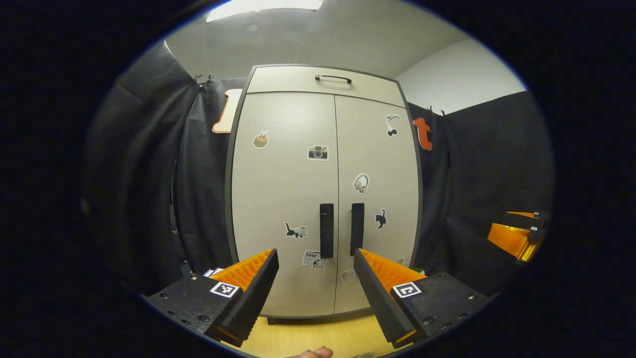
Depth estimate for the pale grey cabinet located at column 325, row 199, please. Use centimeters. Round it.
~37 cm
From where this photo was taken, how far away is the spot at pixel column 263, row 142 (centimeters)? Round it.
~35 cm
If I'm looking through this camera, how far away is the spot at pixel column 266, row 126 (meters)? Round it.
~0.36 m
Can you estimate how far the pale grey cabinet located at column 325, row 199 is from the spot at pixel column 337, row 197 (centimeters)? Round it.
~3 cm
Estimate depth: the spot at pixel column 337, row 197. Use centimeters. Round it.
~37 cm
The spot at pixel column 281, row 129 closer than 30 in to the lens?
yes
